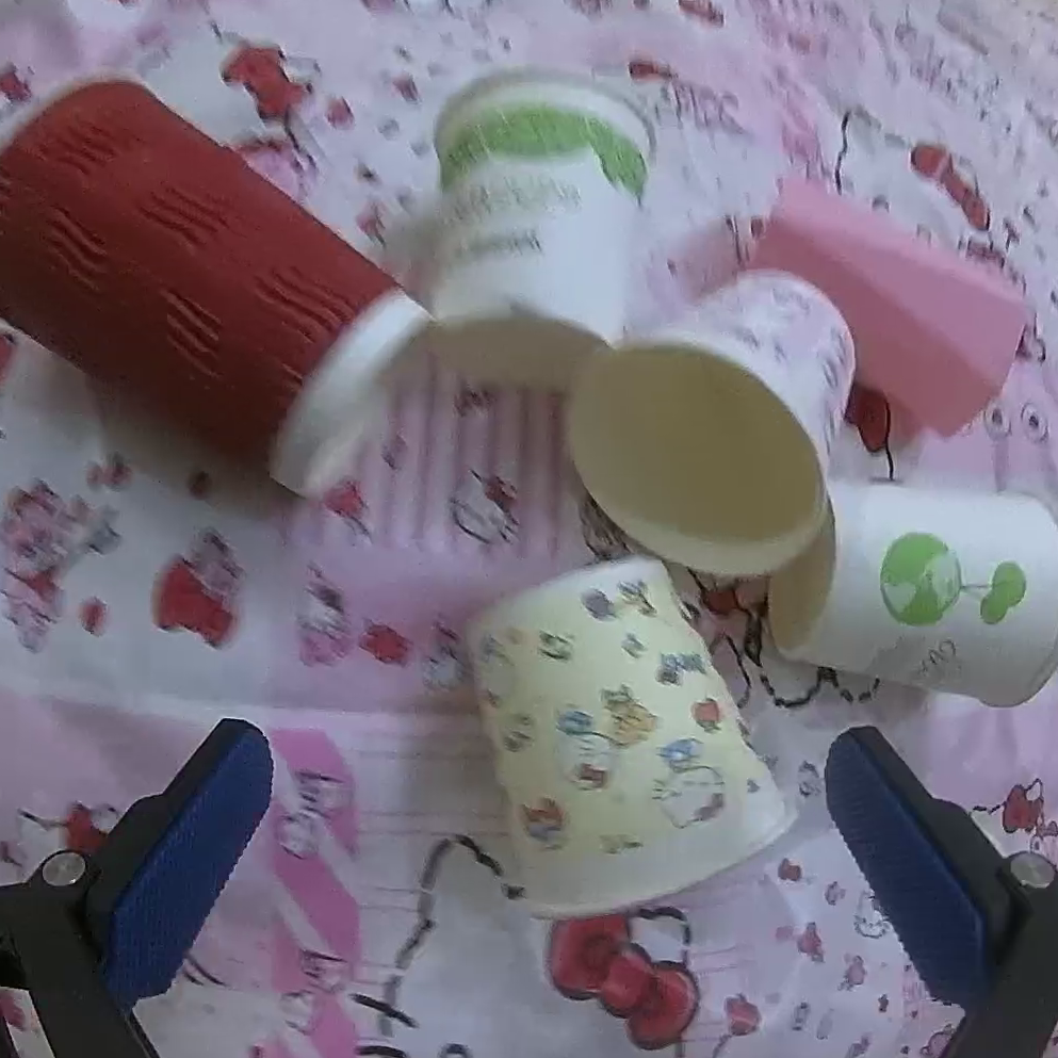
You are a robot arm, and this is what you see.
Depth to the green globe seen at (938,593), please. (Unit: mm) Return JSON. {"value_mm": 148}
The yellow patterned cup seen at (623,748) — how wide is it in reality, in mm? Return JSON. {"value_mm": 56}
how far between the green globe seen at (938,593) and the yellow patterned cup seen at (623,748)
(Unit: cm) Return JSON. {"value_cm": 9.3}
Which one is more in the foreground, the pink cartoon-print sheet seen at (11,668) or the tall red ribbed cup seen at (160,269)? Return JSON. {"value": "tall red ribbed cup"}
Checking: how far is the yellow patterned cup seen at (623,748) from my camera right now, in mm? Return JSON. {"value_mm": 126}
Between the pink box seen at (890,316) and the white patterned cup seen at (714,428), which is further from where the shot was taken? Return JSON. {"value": "pink box"}
